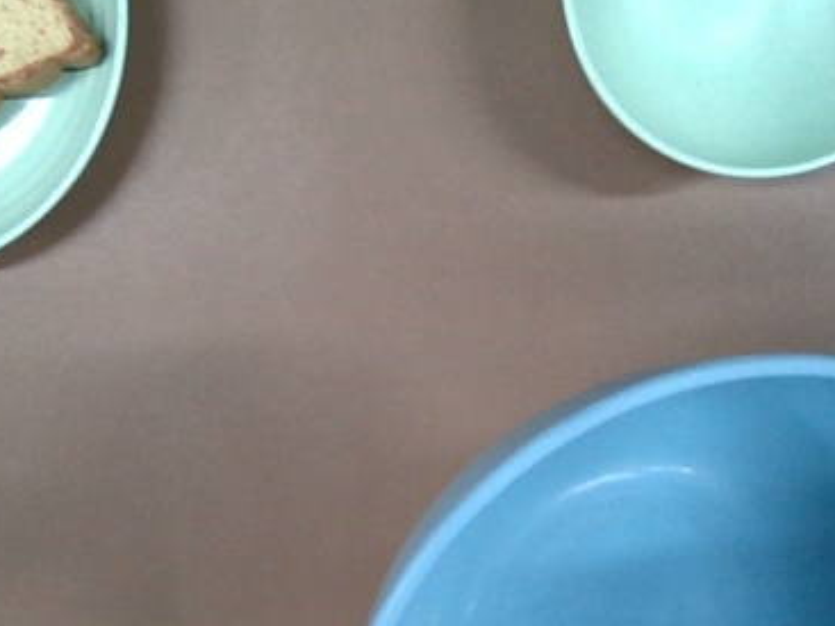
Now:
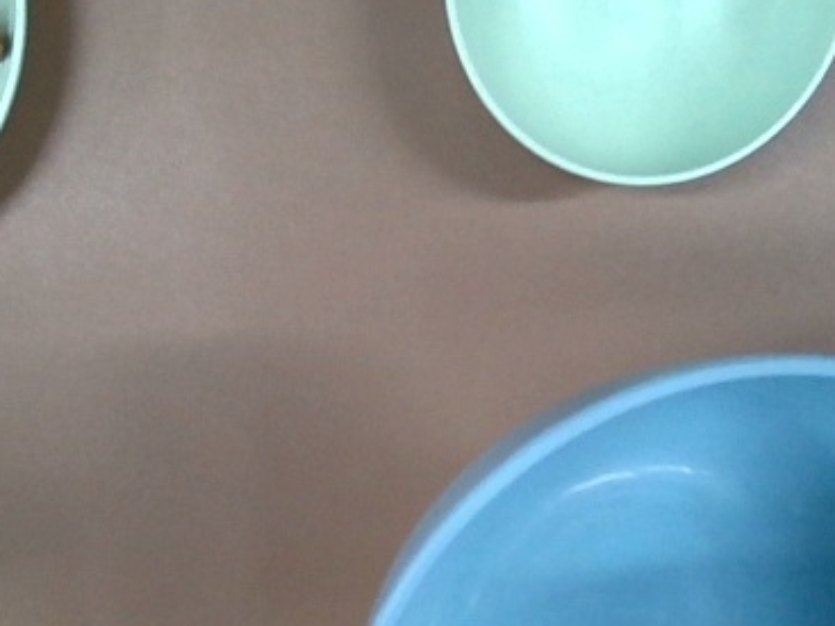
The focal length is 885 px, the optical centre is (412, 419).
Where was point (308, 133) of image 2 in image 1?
[405, 131]
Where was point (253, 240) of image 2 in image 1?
[350, 240]
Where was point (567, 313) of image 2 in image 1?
[667, 308]
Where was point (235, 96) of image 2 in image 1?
[331, 96]
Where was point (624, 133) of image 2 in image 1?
[731, 125]
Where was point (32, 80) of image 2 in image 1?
[132, 85]
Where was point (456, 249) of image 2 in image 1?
[554, 245]
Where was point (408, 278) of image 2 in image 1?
[506, 276]
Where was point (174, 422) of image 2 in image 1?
[270, 426]
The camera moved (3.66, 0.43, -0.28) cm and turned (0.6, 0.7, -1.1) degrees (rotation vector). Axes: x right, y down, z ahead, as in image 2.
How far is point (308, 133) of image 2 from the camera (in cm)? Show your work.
Same point in image 1: (405, 131)
Lens distortion: small
Corrected for the turn = (405, 131) rotated by (-0.6, -0.7, 1.1) degrees = (400, 141)
Parallax in x = 400 - 308 = 92 px
Pixels from centre = 400 - 412 = -12 px
Depth = (focal length * move right - pixels from centre * move ahead) / parallax = (885 * 3.66 - (-12) * (-0.28)) / 92 = (3239.1 - 3.36) / 92 = 3235.74 / 92 = 35.2 cm
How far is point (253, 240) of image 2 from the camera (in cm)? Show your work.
Same point in image 1: (350, 240)
Lens distortion: small
Corrected for the turn = (350, 240) rotated by (-0.6, -0.7, 1.1) degrees = (343, 248)
Parallax in x = 343 - 253 = 90 px
Pixels from centre = 343 - 412 = -69 px
Depth = (focal length * move right - pixels from centre * move ahead) / parallax = (885 * 3.66 - (-69) * (-0.28)) / 90 = (3239.1 - 19.32) / 90 = 3219.78 / 90 = 35.8 cm
